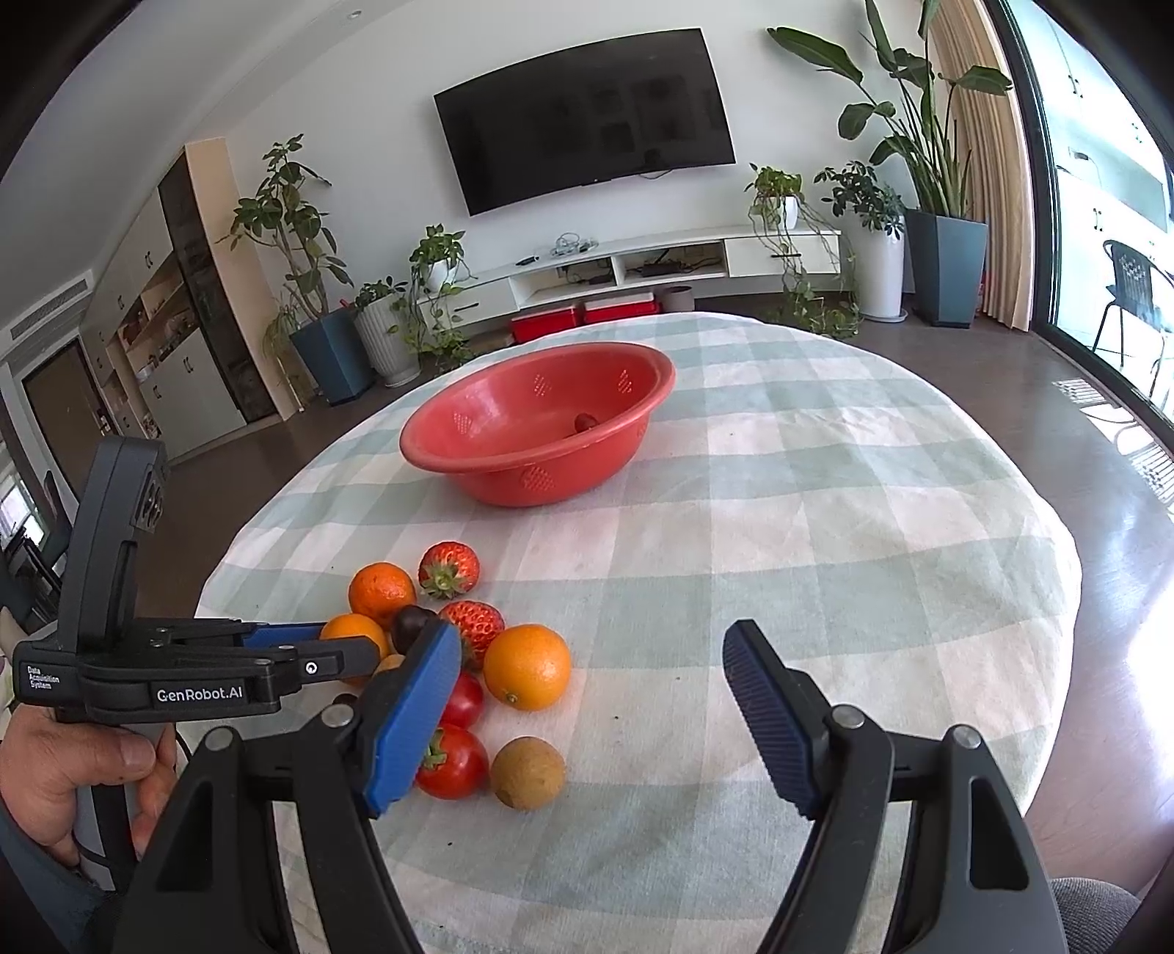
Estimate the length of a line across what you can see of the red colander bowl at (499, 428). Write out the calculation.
Actual span ≈ 15.9 cm
Edges: (413, 465), (671, 390)
Apparent span = √((671 − 413)² + (465 − 390)²) = 269 px
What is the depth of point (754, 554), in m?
0.219
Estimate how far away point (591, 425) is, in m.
0.339
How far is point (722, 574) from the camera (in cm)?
21.5
